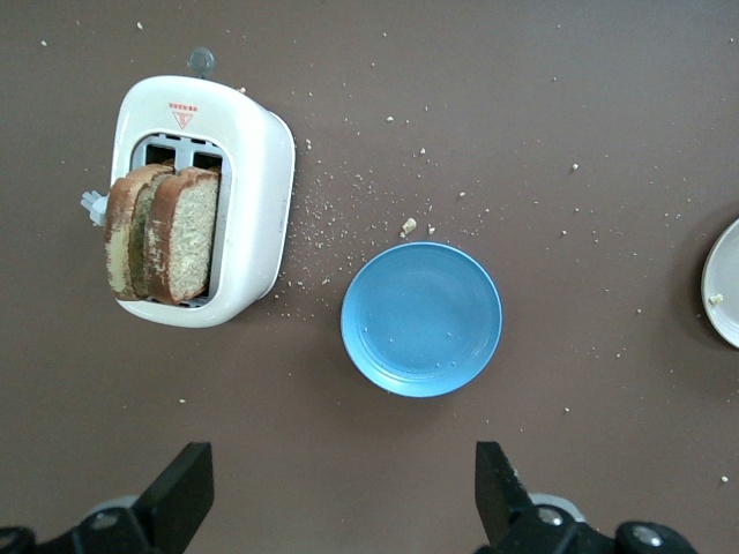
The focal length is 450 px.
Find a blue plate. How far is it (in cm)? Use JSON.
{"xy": [422, 320], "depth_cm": 56.6}
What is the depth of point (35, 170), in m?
0.538
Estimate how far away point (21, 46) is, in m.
0.513
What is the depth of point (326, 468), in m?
0.612
